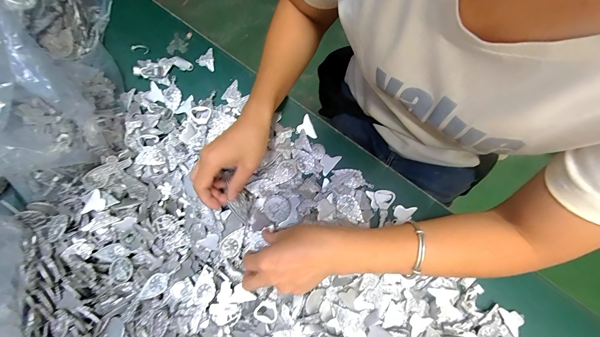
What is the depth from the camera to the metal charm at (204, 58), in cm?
39.7
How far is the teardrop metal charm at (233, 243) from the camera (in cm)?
34.4
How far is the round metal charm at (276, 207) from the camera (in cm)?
35.3
